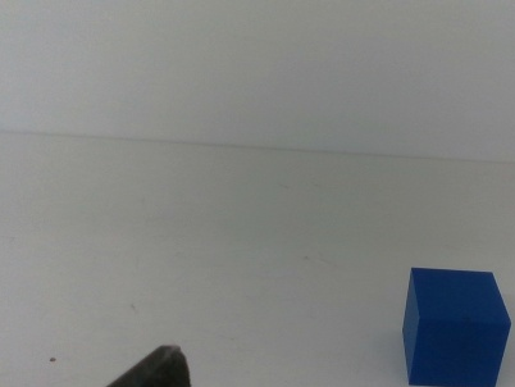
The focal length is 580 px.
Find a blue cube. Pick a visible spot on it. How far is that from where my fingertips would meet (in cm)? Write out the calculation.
Where the fingertips would meet: at (370, 384), depth: about 11.9 cm
Blue cube: at (456, 318), depth: about 31.7 cm
Ahead = object depth - fingertip depth = 31.7 - 11.9 = 19.8 cm
Right of the fingertips: about 5.8 cm
Down from the fingertips: about 1.7 cm
Distance = sqrt(ahead^2 + right^2 + down^2) = sqrt(19.8^2 + 5.8^2 + 1.7^2) = 20.7 cm
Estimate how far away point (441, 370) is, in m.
0.334
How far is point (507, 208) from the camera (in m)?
0.563
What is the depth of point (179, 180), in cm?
55.9
